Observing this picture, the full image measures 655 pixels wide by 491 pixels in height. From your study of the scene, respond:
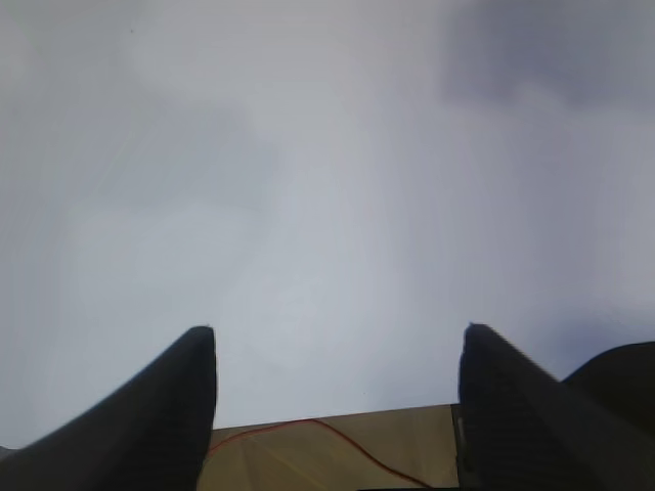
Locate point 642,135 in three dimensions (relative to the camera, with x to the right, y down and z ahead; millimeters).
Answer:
(171, -51, 276)

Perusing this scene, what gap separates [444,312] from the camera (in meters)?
0.309

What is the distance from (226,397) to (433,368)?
13.8cm

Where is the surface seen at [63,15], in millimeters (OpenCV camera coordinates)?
(-167, -135, 322)

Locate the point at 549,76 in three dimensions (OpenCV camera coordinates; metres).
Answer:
(0.122, -0.084, 0.281)

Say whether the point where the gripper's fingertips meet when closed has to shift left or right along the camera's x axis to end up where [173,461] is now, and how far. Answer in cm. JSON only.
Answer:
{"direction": "left", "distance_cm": 3.0}

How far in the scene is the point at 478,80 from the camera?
11.30 inches

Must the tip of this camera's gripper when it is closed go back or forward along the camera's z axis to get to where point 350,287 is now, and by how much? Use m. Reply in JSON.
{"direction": "forward", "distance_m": 0.195}

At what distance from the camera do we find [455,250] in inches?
11.90

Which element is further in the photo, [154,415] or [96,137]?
[96,137]

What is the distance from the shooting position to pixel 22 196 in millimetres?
343

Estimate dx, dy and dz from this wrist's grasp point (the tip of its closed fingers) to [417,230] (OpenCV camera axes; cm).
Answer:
(5.2, -3.1, 18.4)

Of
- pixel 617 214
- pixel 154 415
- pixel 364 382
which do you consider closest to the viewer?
pixel 154 415

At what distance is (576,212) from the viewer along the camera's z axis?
0.288 meters

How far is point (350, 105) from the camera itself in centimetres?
30.1

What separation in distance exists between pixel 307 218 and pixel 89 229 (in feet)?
0.486

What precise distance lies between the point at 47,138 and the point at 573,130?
0.326 meters

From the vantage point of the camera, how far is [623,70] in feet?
0.898

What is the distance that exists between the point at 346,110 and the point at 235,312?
14.7 cm

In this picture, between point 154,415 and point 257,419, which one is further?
point 257,419

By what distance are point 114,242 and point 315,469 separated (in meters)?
0.792

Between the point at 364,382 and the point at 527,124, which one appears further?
the point at 364,382

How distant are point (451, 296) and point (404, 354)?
4.8 cm

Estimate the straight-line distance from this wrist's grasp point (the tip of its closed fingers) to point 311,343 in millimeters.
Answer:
209

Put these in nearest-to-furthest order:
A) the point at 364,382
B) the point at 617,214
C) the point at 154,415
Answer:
the point at 154,415
the point at 617,214
the point at 364,382

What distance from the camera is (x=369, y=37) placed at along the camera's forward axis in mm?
293

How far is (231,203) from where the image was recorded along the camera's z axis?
0.320 meters
